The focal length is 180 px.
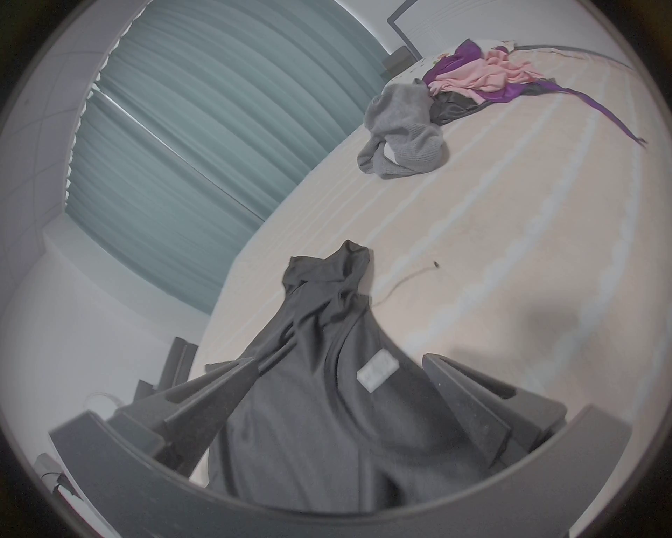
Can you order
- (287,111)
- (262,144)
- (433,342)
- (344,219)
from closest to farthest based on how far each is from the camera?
1. (433,342)
2. (344,219)
3. (287,111)
4. (262,144)

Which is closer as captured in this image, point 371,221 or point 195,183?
point 371,221

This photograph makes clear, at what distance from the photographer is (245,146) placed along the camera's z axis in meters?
1.12

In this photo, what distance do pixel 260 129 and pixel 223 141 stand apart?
302 millimetres

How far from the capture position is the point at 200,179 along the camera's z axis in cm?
118.6

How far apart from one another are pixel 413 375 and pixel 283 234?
22.48 inches

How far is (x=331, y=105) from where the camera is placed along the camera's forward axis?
1.05 metres

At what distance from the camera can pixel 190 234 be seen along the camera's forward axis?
4.754ft

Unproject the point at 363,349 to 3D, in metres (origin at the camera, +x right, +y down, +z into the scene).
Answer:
(0.025, 0.073, 0.157)

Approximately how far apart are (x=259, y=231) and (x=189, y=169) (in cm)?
87.7

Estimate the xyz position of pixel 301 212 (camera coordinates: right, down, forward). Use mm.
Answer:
(-115, -194, 595)

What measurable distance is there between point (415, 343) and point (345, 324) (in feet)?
0.24

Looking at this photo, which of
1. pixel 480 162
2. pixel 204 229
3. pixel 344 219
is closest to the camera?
pixel 480 162

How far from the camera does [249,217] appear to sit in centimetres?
147.5

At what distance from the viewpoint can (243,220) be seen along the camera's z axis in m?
1.48

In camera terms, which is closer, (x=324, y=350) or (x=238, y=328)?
(x=324, y=350)

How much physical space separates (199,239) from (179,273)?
60.5 centimetres

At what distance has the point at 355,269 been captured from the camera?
212 mm

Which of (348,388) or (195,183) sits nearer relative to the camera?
(348,388)

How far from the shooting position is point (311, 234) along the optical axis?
16.11 inches

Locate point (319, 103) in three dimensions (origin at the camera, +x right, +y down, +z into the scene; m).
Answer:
(-0.114, -1.200, 1.024)

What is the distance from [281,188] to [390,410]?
5.120 feet

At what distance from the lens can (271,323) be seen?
0.30 meters
